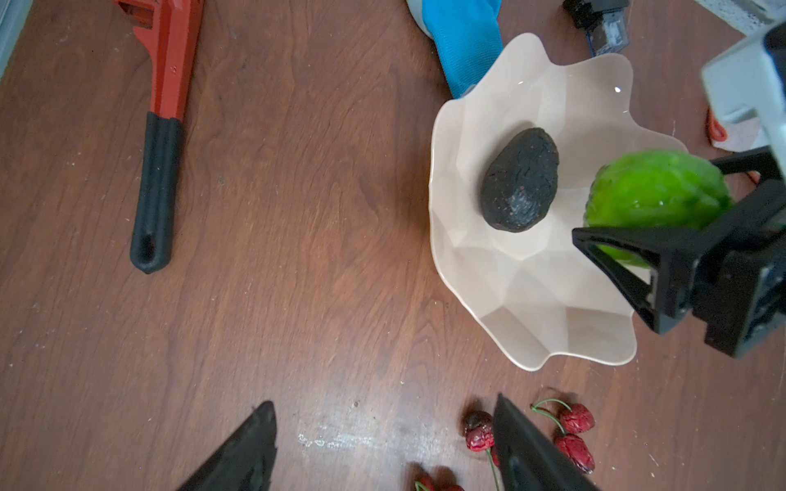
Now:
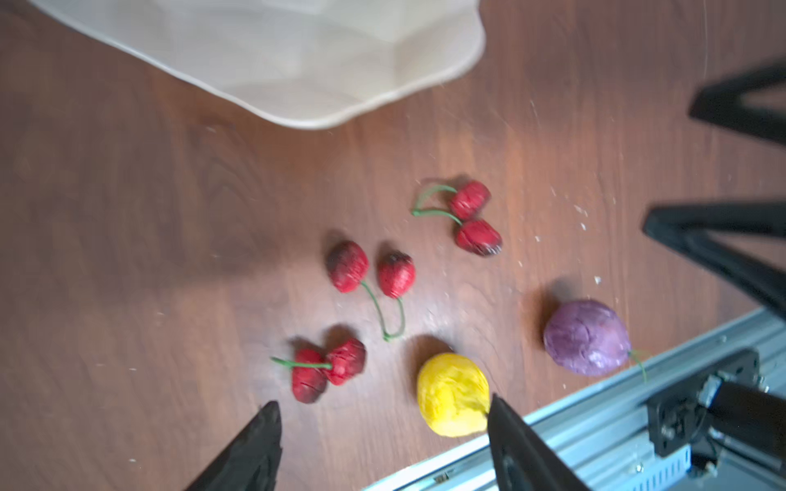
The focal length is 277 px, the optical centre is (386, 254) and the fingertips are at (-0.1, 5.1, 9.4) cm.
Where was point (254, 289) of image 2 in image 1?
[413, 412]
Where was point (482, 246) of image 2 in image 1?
[578, 464]
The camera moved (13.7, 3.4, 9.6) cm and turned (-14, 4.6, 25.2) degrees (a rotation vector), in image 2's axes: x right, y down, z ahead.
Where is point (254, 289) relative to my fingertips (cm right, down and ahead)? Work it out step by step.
Same point in image 1: (413, 412)
Lens distortion: small
With the camera's turn undone = (413, 412) rotated by (14, -4.6, -25.2) degrees = (434, 314)
Shift in x = 434 − 254 = 180 px
Pixels from centre = 434 − 386 = 48 px
Depth = (focal length × move right − pixels from centre × move ahead) / shift = (277 × 13.7 − 48 × 9.6) / 180 = (3794.9 − 460.8) / 180 = 3334.1 / 180 = 18.5 cm
Right of the camera = (x − centre x) × depth / focal length = (254 − 386) × 18.5 / 277 = -8.8 cm
Down from the camera = (y − centre y) × depth / focal length = (289 − 254) × 18.5 / 277 = 2.3 cm
Offset = (right, down, depth) − fingertips = (-8.8, 2.3, 18.5) − (-0.1, 5.1, 9.4) = (-8.7, -2.8, 9.1) cm
Would the fingertips close on that exact spot? no
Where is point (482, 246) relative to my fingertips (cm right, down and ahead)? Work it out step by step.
Same point in image 1: (578, 464)
Lens distortion: small
With the camera's turn undone = (578, 464) rotated by (14, -4.6, -25.2) degrees = (576, 289)
Shift in x = 576 − 482 = 94 px
Pixels from centre = 576 − 386 = 190 px
Depth = (focal length × move right − pixels from centre × move ahead) / shift = (277 × 13.7 − 190 × 9.6) / 94 = (3794.9 − 1824) / 94 = 1970.9 / 94 = 21.0 cm
Right of the camera = (x − centre x) × depth / focal length = (482 − 386) × 21.0 / 277 = 7.3 cm
Down from the camera = (y − centre y) × depth / focal length = (246 − 254) × 21.0 / 277 = -0.6 cm
Offset = (right, down, depth) − fingertips = (7.3, -0.6, 21.0) − (-0.1, 5.1, 9.4) = (7.4, -5.7, 11.6) cm
Would the fingertips close on that exact spot? no
